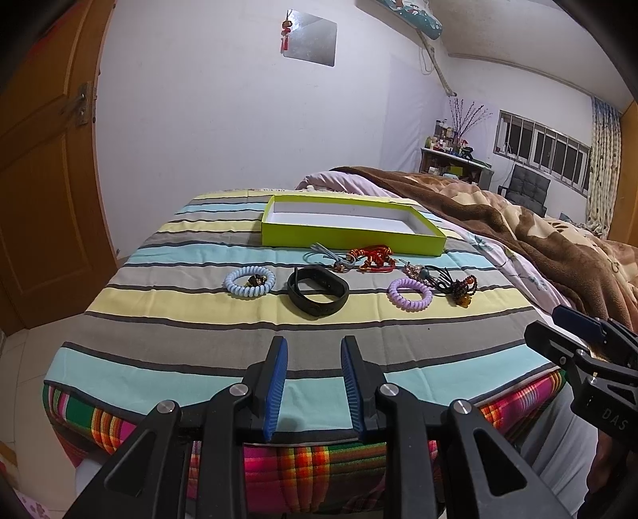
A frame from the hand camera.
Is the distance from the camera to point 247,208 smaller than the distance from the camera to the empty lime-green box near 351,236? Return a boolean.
False
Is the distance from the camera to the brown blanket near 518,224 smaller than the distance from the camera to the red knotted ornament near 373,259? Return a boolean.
False
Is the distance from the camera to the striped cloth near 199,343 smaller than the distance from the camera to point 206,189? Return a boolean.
True
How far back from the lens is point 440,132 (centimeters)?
215.1 cm
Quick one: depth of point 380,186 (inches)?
32.0 in
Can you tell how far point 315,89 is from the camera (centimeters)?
125.0 cm
